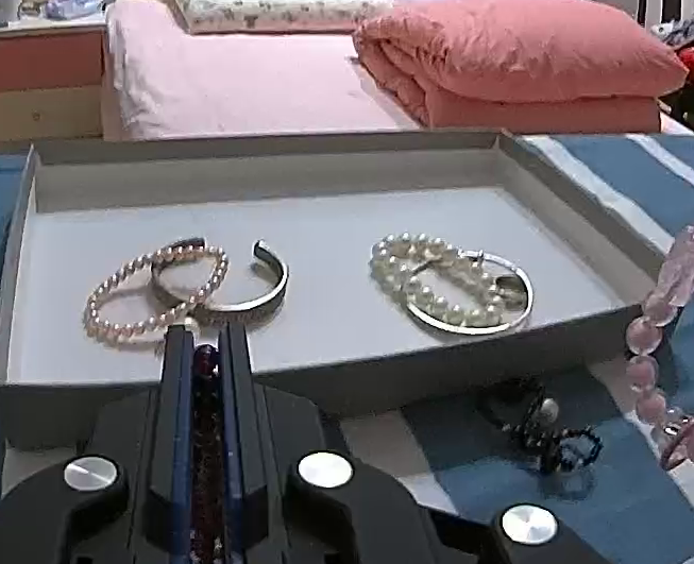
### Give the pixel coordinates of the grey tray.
(17, 266)

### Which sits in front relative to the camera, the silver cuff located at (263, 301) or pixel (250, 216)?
The silver cuff located at (263, 301)

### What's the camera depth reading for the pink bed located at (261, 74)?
1503 millimetres

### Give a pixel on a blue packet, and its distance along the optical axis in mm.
Not visible

